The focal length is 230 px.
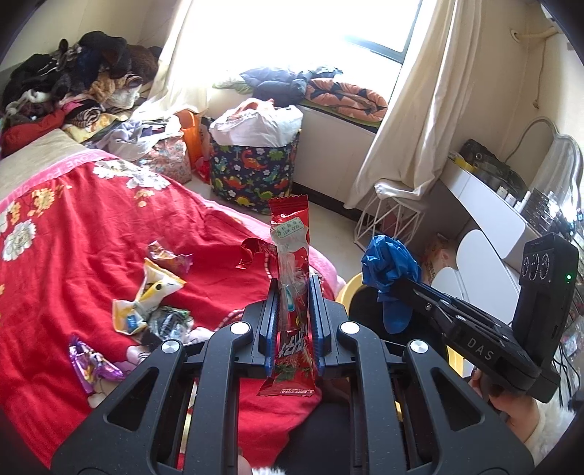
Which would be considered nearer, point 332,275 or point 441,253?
point 332,275

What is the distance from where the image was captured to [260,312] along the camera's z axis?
90 mm

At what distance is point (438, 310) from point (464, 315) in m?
0.021

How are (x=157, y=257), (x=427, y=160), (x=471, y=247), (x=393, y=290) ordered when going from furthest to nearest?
(x=427, y=160), (x=471, y=247), (x=157, y=257), (x=393, y=290)

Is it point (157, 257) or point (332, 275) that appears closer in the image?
point (157, 257)

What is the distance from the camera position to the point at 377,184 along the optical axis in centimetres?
120.2

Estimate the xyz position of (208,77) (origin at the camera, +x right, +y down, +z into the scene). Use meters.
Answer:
(-0.610, -1.150, 1.291)

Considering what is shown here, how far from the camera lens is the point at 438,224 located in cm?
129.4

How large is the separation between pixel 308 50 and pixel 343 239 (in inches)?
62.38

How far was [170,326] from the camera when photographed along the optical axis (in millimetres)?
213

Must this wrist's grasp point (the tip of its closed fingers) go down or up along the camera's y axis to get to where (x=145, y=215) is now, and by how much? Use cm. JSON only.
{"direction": "up", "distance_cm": 6.6}

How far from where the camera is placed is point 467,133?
1.005 metres

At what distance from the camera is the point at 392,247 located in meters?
0.166

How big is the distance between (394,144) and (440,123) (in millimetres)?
316

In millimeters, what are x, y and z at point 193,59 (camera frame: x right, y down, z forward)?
(-719, -1271, 1161)

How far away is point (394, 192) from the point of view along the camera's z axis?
1105mm

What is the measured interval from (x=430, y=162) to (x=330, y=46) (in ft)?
4.814

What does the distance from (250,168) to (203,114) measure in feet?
2.581

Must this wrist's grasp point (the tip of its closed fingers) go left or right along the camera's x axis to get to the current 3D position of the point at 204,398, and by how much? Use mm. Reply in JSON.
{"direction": "left", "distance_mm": 23}

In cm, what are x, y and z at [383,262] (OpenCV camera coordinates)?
(7.3, 2.3, 16.7)

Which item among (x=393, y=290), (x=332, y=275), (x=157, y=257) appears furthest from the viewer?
(x=332, y=275)

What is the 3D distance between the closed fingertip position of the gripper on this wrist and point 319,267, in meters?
0.292

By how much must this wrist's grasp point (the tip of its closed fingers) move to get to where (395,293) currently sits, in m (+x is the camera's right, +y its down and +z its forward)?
(0.085, 0.015, 0.036)

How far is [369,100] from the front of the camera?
1.181 metres

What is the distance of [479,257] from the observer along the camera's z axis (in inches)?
22.58

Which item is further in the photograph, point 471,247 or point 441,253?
point 441,253

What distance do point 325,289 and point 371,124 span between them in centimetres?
124.8
